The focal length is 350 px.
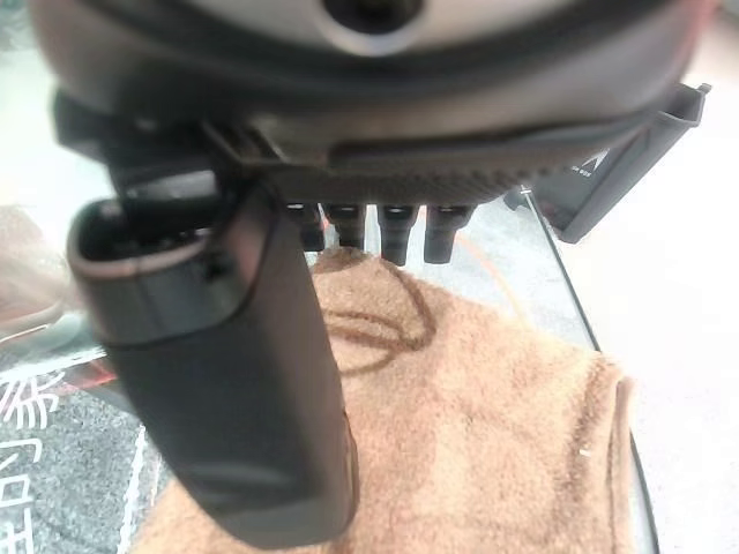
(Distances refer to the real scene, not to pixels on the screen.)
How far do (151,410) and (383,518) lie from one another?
0.118 meters

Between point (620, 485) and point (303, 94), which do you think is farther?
point (620, 485)

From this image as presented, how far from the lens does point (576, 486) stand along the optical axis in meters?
0.156

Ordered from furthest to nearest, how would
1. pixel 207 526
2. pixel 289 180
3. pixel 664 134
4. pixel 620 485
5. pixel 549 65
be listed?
pixel 664 134 > pixel 620 485 > pixel 207 526 > pixel 289 180 > pixel 549 65

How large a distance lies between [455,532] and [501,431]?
48 millimetres

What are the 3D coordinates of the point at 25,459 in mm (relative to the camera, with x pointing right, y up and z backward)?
(-144, -72, -144)

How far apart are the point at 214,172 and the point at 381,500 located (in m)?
0.138

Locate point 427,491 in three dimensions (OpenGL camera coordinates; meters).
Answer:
(0.024, -0.084, -0.144)

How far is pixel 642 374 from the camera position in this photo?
641 millimetres

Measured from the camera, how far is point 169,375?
0.159 feet

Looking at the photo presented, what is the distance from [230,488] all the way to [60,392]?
0.506 ft

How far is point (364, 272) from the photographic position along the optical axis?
189 millimetres

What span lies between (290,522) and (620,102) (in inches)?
3.69

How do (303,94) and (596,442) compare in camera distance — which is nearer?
(303,94)

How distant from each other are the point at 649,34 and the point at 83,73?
69mm

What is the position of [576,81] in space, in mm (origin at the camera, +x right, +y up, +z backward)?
(27, 27, -45)

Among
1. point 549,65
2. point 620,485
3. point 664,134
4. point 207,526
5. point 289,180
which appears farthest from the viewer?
point 664,134

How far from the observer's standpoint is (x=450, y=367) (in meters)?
0.174

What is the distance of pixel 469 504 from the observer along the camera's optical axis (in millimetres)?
146

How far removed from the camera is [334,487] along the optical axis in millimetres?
74

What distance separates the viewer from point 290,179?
0.205ft

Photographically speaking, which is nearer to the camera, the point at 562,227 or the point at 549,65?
the point at 549,65

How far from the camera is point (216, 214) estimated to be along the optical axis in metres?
0.050
